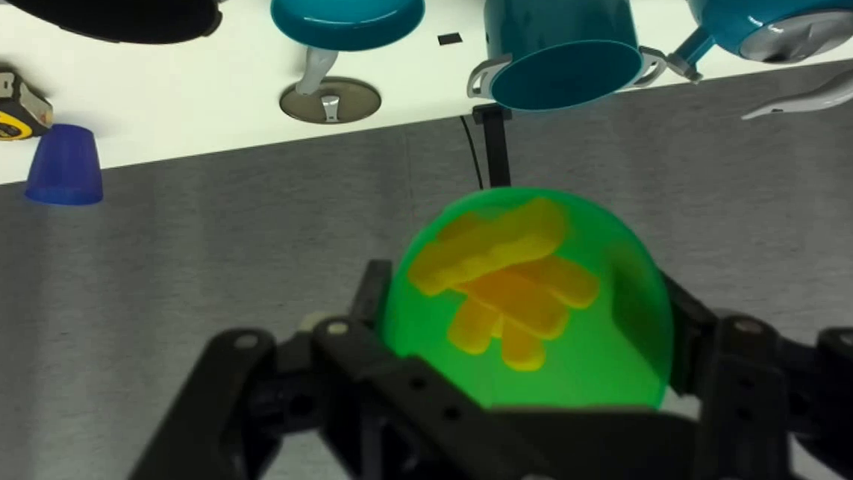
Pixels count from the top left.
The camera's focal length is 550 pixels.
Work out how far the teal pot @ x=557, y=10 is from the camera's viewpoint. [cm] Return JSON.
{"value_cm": 37.4}
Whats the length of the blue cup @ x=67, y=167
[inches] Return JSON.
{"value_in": 3.5}
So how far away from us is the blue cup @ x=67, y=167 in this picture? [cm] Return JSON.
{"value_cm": 58.7}
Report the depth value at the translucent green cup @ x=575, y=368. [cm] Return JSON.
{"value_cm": 15.0}
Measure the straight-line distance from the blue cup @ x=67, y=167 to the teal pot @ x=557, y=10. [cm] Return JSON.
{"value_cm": 51.8}
